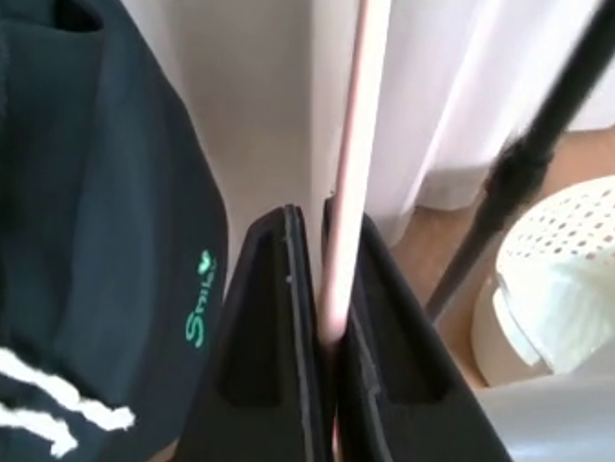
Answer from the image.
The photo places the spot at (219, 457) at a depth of 7.6cm.
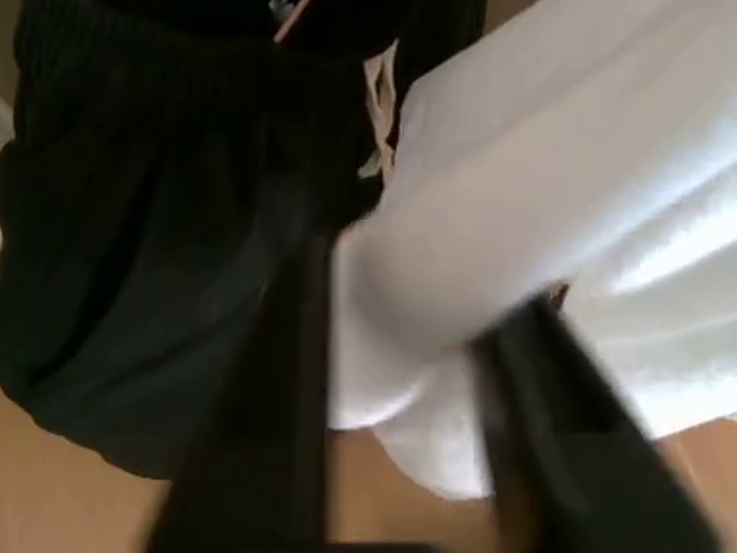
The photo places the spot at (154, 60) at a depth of 20.6cm.
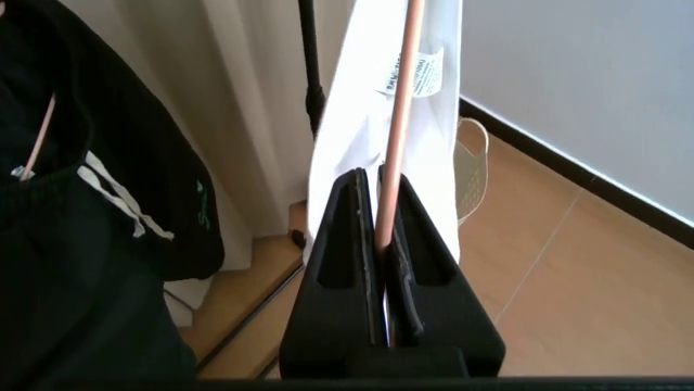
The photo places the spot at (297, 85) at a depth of 88.5cm.
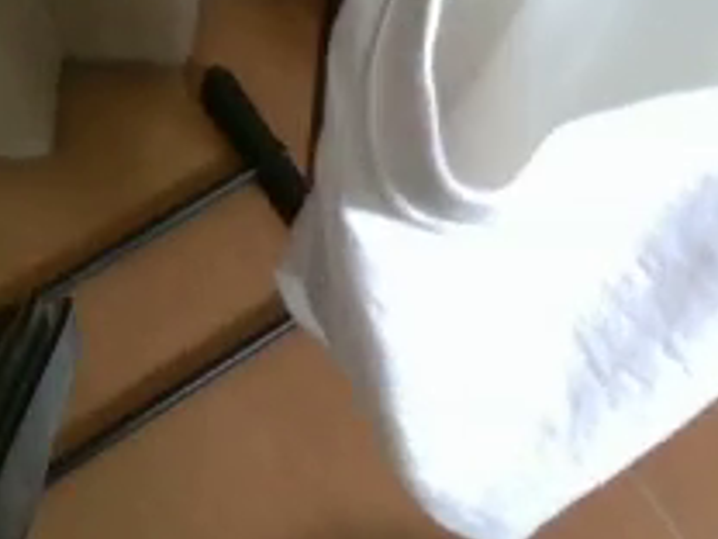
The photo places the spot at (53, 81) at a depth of 122.0cm.
